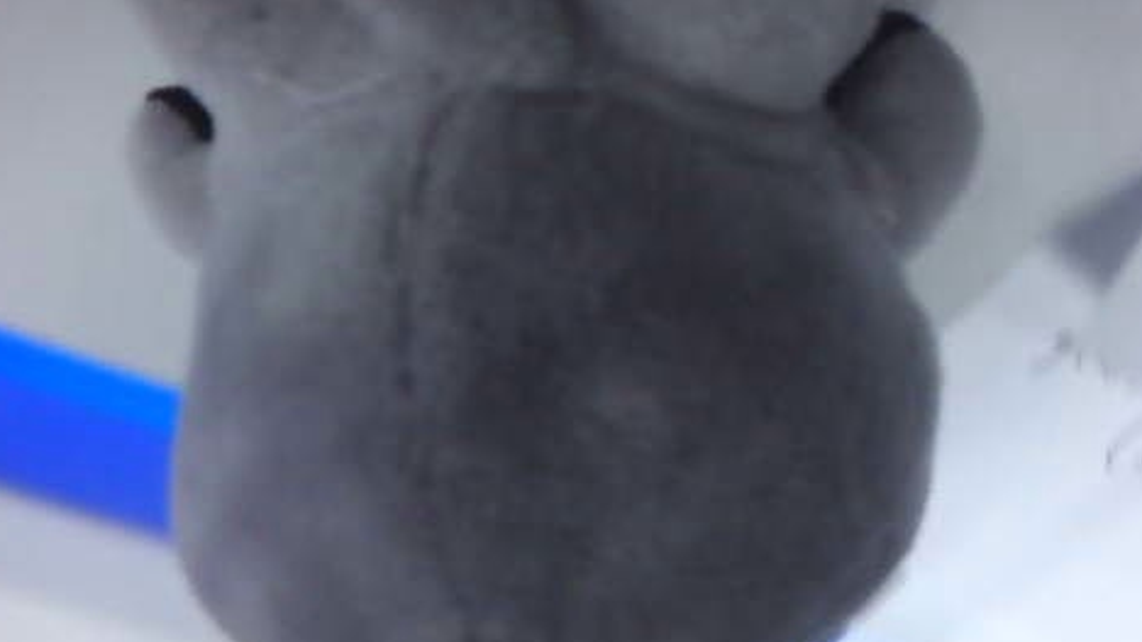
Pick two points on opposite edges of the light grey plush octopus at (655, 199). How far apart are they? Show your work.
Real size ≈ 7.0 cm
Edge pixels: (198, 259), (973, 159)
Size in pixels = √((973 - 198)² + (259 - 159)²) = 781 px
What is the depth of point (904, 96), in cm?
10.0
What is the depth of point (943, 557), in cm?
17.0
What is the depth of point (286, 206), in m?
0.082
